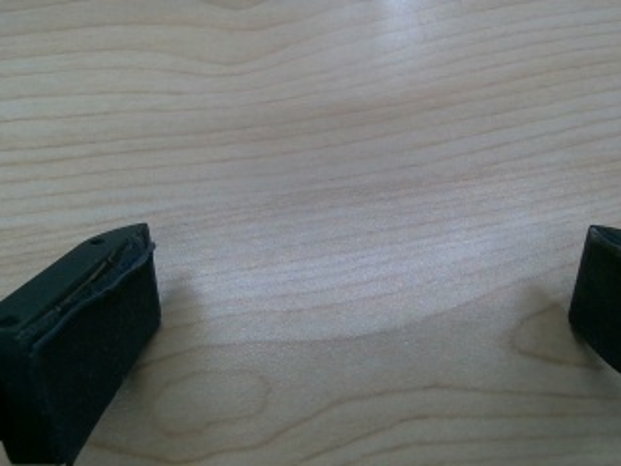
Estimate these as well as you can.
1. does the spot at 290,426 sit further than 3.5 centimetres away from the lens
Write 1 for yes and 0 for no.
1
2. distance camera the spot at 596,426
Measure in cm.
About 8.5 centimetres from the camera.
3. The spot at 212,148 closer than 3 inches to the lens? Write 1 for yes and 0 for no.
0
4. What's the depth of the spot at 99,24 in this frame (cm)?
Around 14.6 centimetres.
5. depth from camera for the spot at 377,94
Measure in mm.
Estimated at 128 millimetres.
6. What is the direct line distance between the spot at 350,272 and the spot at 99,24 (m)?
Best guess: 0.124 metres.
